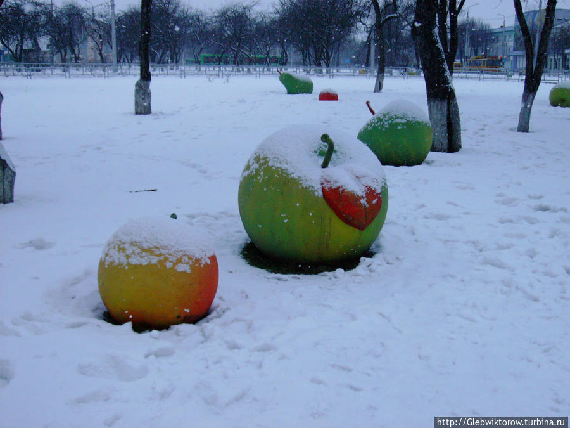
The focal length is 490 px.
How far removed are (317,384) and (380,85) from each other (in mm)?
21357

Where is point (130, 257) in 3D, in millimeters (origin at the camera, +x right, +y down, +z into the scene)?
(-1042, 294, 3299)

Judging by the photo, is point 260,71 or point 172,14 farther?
point 172,14

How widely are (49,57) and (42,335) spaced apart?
70649 millimetres

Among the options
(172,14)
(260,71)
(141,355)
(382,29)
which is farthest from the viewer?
(172,14)

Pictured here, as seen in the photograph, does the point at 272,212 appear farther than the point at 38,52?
No

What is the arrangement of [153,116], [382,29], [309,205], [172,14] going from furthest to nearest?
[172,14] > [382,29] > [153,116] > [309,205]

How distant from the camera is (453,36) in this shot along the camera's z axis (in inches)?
498

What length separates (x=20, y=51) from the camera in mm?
48531

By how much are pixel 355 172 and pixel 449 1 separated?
13.1m

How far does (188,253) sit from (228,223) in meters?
2.36

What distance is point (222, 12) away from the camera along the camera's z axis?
199 feet

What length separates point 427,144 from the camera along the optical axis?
8547 mm

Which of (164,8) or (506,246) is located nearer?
(506,246)

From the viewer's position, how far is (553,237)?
5113 mm

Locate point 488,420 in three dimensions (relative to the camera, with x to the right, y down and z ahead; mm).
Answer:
(1041, 1056, 2508)

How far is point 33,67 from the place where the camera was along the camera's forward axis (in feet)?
119

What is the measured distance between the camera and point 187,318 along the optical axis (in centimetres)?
342

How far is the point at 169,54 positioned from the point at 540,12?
56.7 metres

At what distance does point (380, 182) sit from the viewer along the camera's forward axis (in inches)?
176

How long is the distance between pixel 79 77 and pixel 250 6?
100 feet

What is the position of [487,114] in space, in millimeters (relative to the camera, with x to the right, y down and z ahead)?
(6199, -3037, 14977)

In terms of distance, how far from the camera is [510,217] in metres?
5.71
